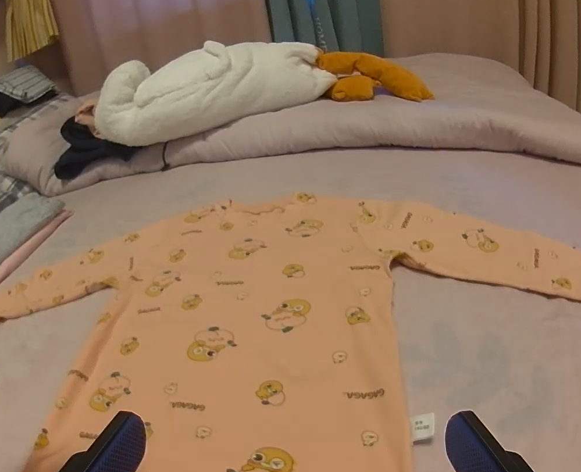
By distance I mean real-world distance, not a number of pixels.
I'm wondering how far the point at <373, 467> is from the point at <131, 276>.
382 mm
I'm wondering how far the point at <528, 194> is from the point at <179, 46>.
1379 mm
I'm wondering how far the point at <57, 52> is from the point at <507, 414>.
1965 mm
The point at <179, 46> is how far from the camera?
1309 mm
